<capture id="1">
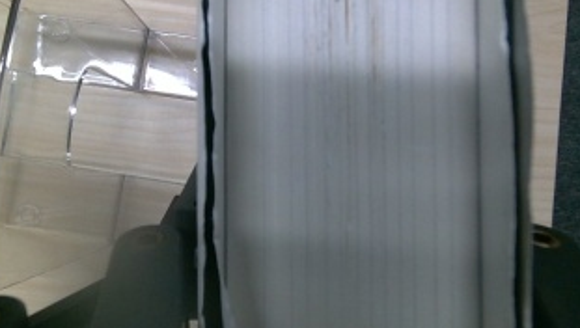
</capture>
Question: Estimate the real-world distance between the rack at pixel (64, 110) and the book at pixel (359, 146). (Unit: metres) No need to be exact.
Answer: 0.26 meters

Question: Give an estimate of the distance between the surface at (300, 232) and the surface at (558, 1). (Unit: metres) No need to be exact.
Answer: 0.29 meters

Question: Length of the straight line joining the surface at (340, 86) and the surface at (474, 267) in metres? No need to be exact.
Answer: 0.03 meters

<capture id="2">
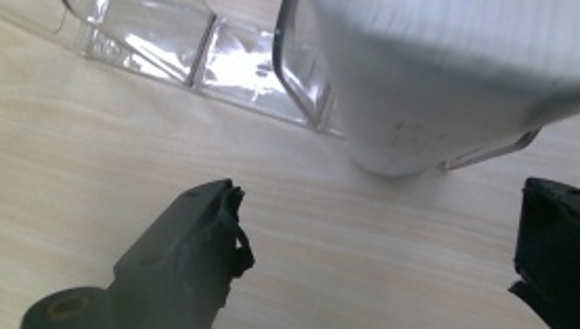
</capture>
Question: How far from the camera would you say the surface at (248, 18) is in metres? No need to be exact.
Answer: 0.28 meters

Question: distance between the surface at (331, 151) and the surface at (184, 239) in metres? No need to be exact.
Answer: 0.19 meters

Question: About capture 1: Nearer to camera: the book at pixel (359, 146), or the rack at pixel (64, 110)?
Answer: The book

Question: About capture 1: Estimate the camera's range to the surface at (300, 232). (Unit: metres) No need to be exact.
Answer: 0.06 meters

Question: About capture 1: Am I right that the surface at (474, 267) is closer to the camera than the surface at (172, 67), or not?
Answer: Yes

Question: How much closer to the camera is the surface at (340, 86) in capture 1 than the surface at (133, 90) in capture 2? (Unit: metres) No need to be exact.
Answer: 0.23 meters

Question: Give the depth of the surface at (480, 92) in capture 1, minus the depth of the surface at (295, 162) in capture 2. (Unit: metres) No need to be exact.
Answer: -0.21 meters

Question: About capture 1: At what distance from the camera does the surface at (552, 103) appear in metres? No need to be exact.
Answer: 0.27 meters

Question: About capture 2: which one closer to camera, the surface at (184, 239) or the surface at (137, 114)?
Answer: The surface at (184, 239)

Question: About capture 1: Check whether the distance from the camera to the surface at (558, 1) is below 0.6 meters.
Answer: Yes

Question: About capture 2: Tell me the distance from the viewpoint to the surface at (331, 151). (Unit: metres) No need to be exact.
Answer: 0.26 meters

